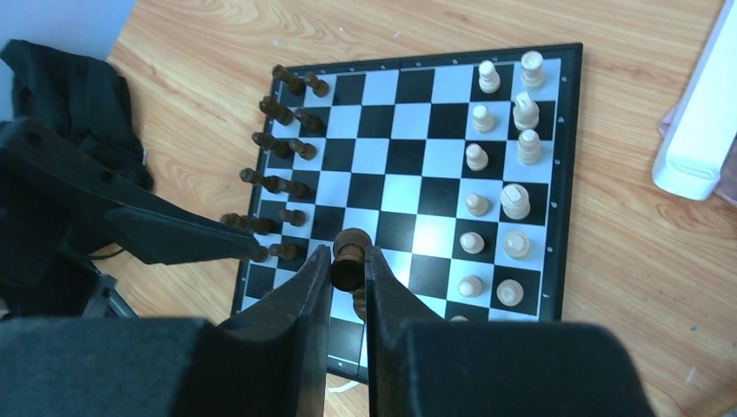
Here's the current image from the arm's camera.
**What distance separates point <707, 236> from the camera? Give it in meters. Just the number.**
0.240

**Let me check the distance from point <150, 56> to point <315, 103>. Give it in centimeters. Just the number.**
30.1

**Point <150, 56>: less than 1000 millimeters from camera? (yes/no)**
yes

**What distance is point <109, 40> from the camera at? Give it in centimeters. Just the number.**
56.0

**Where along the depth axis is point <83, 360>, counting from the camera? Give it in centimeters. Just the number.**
3.1

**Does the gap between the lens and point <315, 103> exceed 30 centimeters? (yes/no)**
yes

